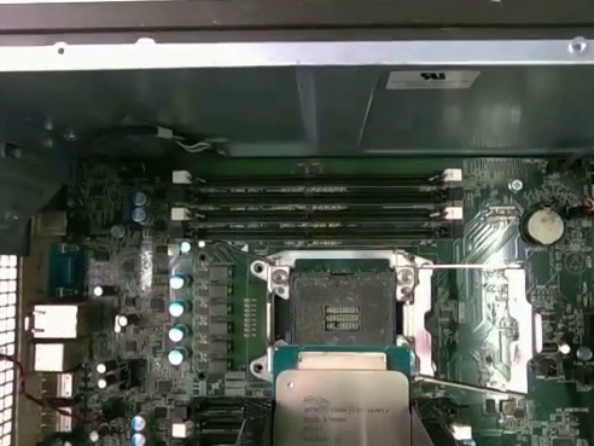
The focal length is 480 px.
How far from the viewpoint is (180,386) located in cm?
26.9

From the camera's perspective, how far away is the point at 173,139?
0.243 metres

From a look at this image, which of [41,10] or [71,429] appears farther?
[71,429]

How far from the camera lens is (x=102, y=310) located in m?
0.275

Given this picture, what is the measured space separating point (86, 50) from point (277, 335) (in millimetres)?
180

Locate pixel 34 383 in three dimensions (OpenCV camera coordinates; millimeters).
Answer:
(-137, 84, 250)

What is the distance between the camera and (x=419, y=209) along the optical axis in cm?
26.8

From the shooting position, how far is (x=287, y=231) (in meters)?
0.272

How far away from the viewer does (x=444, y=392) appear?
0.260 m

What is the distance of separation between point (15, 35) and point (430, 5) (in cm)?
11.2

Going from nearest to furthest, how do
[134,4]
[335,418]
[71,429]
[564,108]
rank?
[134,4]
[335,418]
[564,108]
[71,429]

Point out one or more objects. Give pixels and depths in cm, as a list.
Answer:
- cpu cover (421, 336): 25.3 cm
- motherboard (498, 192): 26.9 cm

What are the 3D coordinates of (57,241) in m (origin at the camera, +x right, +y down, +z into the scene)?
(-0.135, 0.010, 0.273)

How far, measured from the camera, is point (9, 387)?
0.234m

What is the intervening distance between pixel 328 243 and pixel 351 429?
133 mm

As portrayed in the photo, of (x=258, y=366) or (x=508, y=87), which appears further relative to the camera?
(x=258, y=366)

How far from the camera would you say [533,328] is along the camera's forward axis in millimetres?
208

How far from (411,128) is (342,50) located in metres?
0.108
